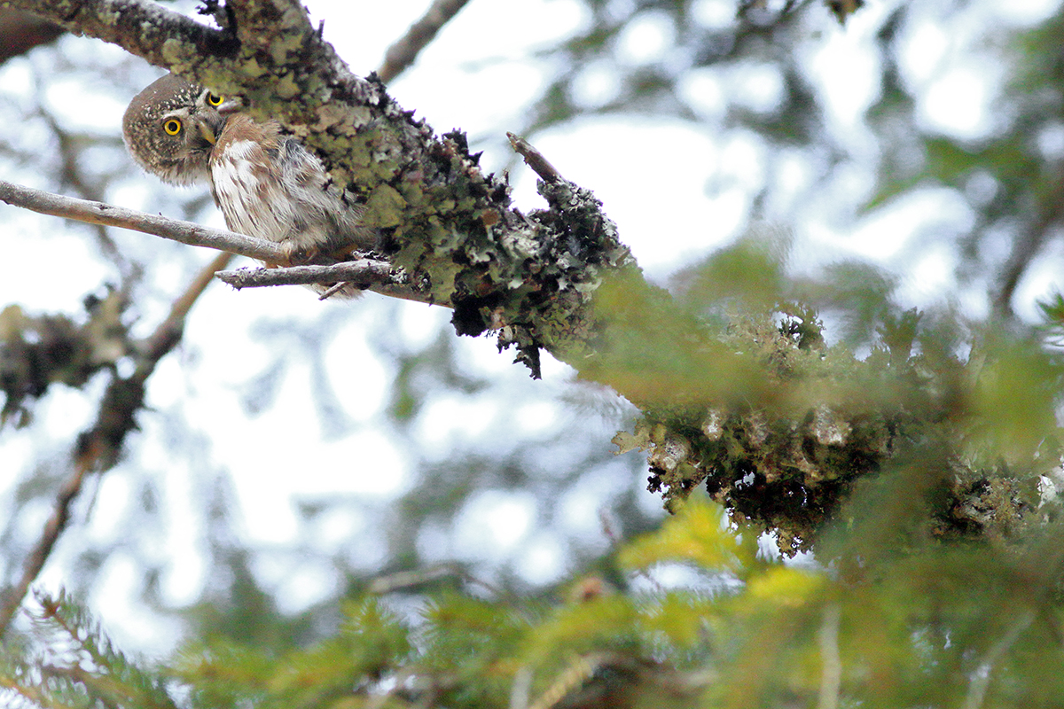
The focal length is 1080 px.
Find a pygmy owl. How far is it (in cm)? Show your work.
Pixel: (241, 170)
Opposite edges: (133, 100), (371, 246)
Span in pixels = sqrt((371 - 133)**2 + (246 - 100)**2) = 279 px
Actual span ~ 16.5 cm
Distance = focal length * actual span / span in pixels = 1080 * 16.5 / 279 = 63.9 cm
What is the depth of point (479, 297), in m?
0.465
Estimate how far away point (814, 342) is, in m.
0.454
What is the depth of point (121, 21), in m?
0.403
